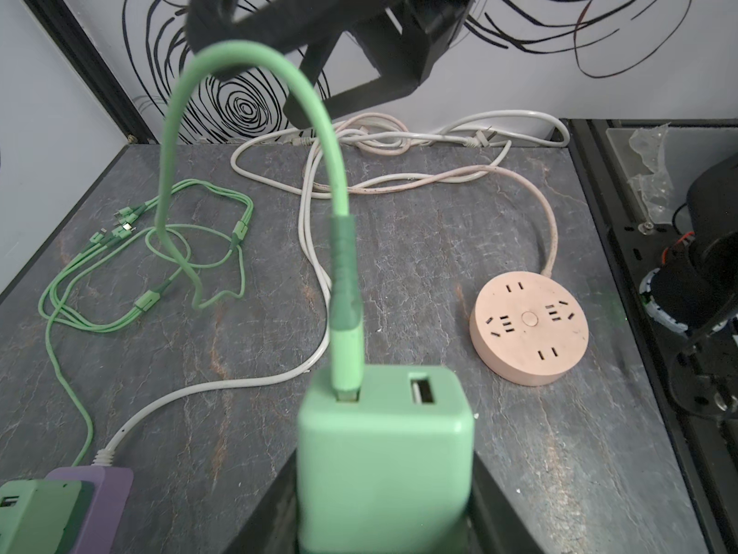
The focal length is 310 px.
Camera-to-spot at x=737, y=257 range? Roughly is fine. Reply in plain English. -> The range from the camera to the spot at x=737, y=257 is 208 millimetres.
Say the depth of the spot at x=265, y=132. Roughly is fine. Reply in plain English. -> The spot at x=265, y=132 has a depth from the camera of 570 millimetres.
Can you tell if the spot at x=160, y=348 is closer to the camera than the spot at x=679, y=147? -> Yes.
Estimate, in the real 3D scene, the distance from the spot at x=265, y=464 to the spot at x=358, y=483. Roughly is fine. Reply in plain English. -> The actual distance between the spot at x=265, y=464 and the spot at x=358, y=483 is close to 241 millimetres.
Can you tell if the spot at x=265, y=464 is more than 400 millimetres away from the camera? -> No.
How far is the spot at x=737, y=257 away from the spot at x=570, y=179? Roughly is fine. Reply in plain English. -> The 3D distance between the spot at x=737, y=257 and the spot at x=570, y=179 comes to 226 millimetres.
